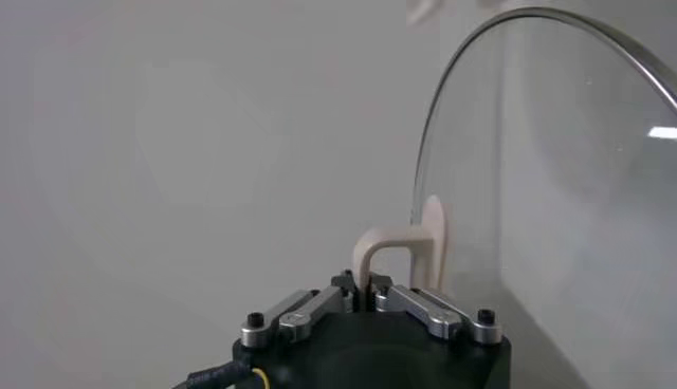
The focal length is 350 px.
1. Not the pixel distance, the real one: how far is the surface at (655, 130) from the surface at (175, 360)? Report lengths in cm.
Around 85.0cm, point to point.
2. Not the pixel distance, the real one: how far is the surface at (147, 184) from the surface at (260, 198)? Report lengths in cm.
Around 20.9cm, point to point.
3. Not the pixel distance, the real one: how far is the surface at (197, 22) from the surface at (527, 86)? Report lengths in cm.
Around 50.7cm, point to point.
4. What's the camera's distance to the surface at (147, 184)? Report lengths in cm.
It's roughly 62.8cm from the lens.
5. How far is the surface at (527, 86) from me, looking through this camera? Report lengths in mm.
Around 471mm.
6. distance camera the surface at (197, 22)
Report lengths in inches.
Approximately 21.7in.
